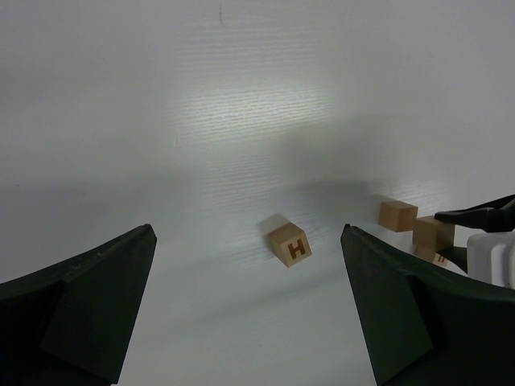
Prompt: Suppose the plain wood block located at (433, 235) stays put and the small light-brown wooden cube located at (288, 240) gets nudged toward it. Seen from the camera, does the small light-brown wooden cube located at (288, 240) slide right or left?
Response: right

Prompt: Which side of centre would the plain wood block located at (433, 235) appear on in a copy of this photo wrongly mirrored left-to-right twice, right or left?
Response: right

